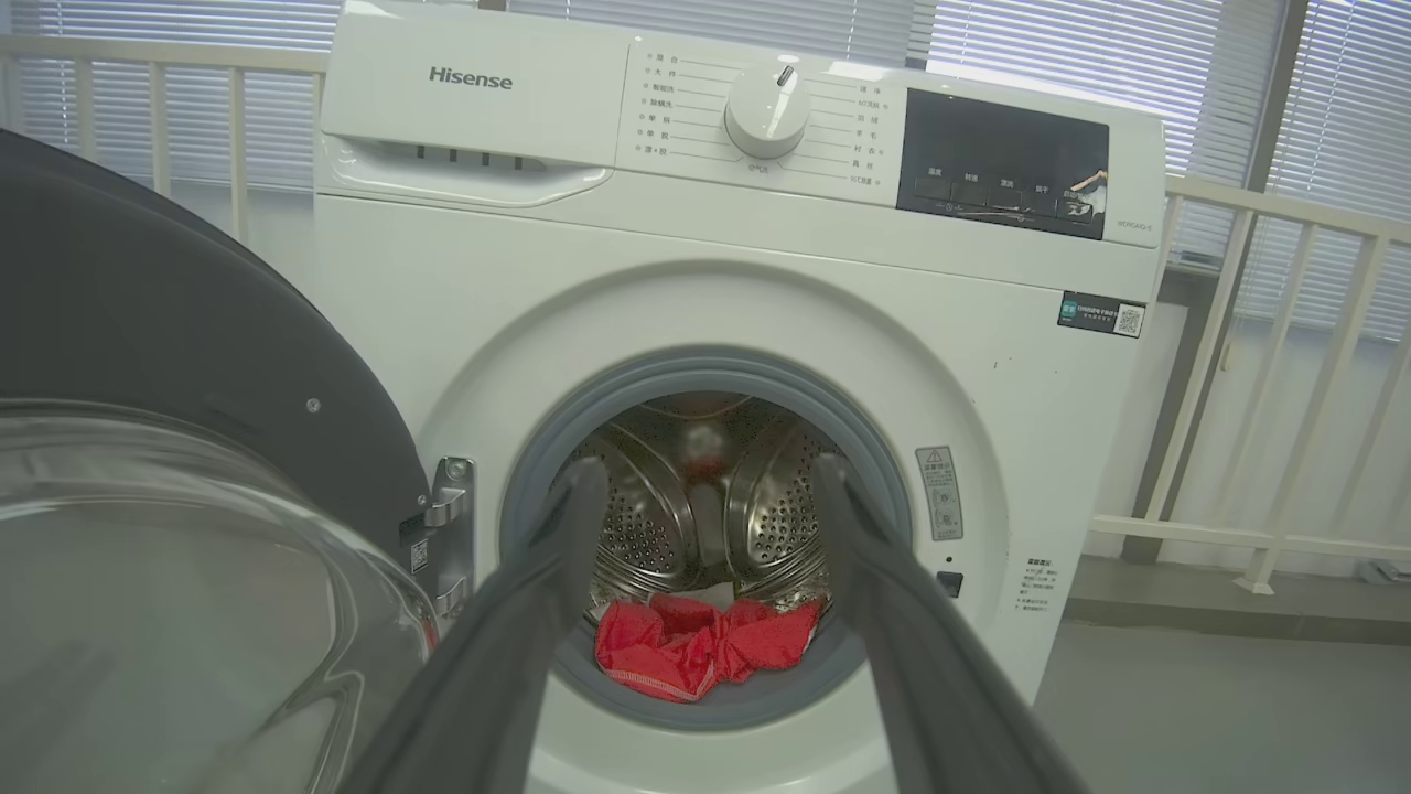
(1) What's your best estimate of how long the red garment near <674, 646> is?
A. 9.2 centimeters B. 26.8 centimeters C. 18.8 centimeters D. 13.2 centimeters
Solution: C
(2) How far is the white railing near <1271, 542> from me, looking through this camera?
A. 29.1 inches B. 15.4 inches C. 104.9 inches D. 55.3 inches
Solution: D
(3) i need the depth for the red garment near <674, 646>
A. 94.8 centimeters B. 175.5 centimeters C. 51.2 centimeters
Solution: C
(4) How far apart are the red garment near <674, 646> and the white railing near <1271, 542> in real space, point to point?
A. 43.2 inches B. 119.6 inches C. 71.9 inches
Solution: C
